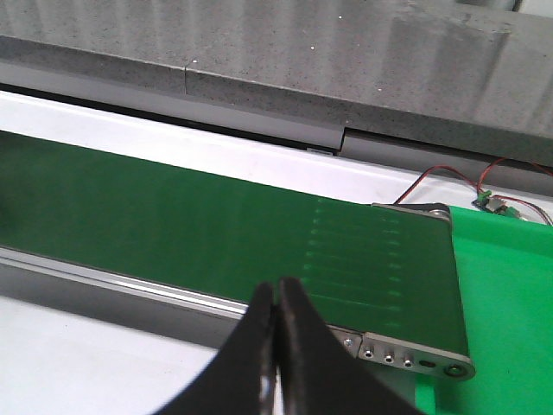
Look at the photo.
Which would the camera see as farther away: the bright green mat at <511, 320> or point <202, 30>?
Point <202, 30> lies farther out.
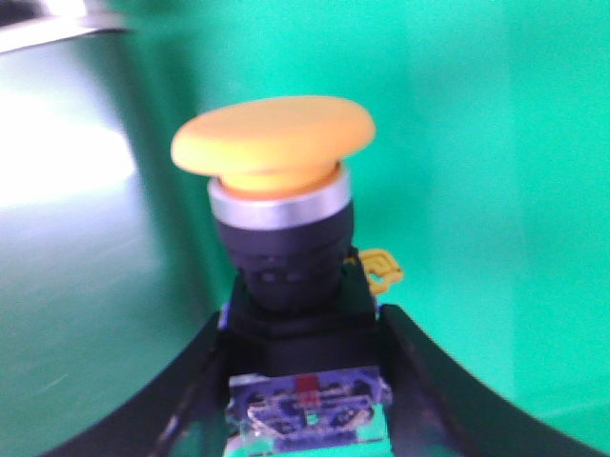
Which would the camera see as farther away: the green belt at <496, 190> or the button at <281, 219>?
The green belt lies farther out.
